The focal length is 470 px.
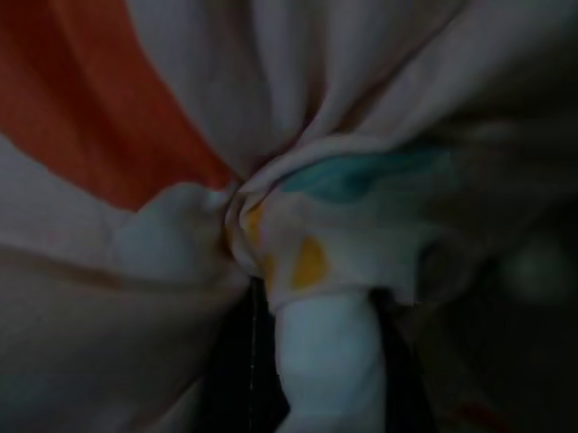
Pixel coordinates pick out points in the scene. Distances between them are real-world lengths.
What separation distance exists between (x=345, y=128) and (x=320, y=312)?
2.8 cm

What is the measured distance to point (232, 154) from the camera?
74 millimetres

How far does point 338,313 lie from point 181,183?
0.032 meters

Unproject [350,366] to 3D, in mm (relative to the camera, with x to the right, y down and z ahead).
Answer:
(8, 20, 64)

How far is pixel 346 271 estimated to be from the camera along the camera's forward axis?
0.222 feet

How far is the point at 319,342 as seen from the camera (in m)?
0.065

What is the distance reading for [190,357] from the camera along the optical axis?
0.249ft

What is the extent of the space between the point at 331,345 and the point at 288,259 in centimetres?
1.4

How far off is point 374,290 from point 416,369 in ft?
0.040

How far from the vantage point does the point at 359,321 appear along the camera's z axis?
2.57 inches

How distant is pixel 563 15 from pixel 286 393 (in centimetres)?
7.4

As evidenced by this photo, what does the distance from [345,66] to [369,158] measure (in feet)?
0.045

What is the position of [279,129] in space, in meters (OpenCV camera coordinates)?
(-0.002, -0.014, 0.074)

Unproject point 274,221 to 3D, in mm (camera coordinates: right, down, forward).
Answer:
(-2, 1, 71)

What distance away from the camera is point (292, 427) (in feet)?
0.215

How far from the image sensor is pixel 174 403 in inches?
2.88

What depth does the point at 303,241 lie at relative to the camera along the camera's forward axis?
7.0 centimetres

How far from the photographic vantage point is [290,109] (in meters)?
0.071
